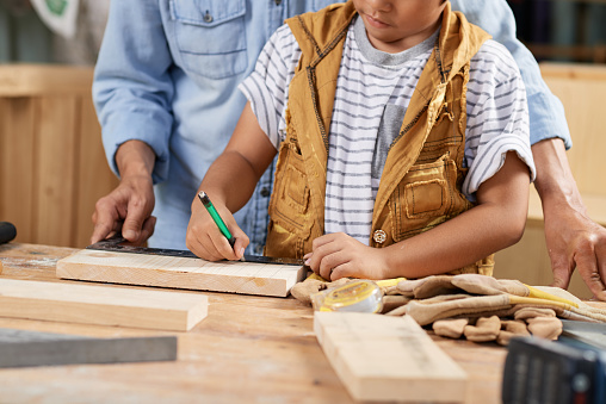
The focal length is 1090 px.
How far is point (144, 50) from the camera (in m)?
1.74
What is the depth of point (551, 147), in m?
1.53
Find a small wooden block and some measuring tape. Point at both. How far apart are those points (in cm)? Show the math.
Small wooden block: pixel (179, 272), depth: about 124.9 cm
Measuring tape: pixel (353, 296), depth: about 115.3 cm
Gap across the image: about 19.5 cm
Depth gap = 124.9 - 115.3 = 9.6 cm
Distance = sqrt(gap across the image^2 + depth gap^2) = sqrt(19.5^2 + 9.6^2) = 21.7 cm
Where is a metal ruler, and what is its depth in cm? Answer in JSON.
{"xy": [185, 254], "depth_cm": 134.7}
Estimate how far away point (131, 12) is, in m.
1.72
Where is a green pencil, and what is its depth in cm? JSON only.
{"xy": [216, 217], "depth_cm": 133.5}
